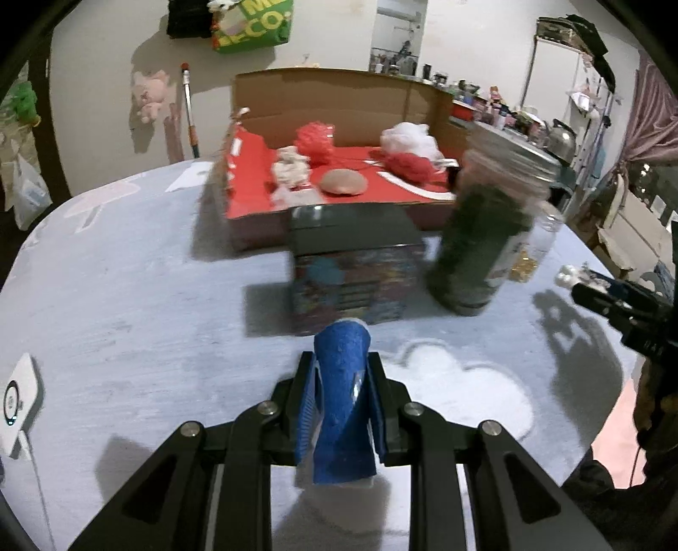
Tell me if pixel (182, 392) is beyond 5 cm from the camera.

Yes

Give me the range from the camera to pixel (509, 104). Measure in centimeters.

Approx. 122.5 cm

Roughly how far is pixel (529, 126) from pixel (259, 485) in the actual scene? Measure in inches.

Approx. 72.3 in

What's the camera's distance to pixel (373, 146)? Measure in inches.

Approx. 15.9 in

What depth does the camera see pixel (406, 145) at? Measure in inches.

Approx. 12.5 in

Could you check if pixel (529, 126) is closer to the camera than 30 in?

No

